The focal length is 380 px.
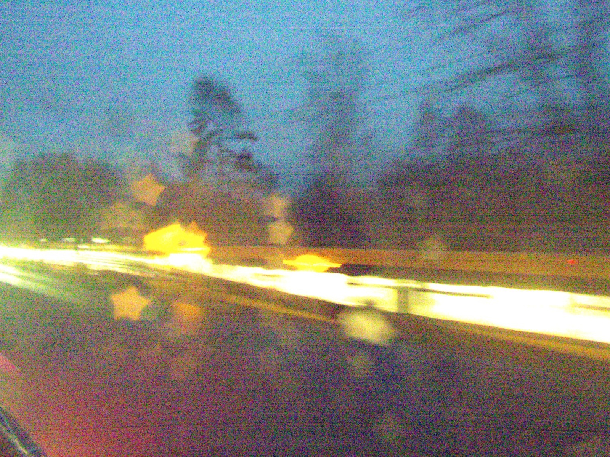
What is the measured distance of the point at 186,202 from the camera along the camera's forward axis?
51661 mm

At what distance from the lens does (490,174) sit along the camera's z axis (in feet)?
108

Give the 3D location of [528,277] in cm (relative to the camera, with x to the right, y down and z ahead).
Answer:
(567, 119, 966)

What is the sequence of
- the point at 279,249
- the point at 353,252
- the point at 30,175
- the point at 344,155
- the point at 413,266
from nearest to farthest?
the point at 413,266
the point at 353,252
the point at 279,249
the point at 344,155
the point at 30,175

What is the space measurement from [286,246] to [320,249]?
72.3 inches

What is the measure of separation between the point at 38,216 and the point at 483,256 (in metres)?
88.2

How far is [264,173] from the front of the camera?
40532 mm

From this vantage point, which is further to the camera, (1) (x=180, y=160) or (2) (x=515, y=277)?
(1) (x=180, y=160)

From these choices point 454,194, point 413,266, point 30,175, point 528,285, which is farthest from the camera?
point 30,175

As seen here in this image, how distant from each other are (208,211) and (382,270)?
4392 cm

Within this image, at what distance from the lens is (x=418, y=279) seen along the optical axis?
11.6 meters

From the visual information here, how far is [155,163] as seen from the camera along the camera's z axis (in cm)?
6102

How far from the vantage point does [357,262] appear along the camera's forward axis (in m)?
13.1

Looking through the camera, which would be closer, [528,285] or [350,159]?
[528,285]

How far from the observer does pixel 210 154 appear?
50918mm

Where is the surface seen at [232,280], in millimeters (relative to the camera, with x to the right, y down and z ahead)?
(-3347, 2342, 17496)

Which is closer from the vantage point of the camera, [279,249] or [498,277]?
[498,277]

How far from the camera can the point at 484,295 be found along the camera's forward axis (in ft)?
34.3

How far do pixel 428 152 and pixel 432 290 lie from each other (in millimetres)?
27462

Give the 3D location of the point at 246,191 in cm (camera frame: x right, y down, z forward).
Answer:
(-641, -396, 4159)

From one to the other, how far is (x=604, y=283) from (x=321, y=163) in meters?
24.9

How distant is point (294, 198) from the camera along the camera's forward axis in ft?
234

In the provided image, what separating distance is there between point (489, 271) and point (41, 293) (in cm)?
1176
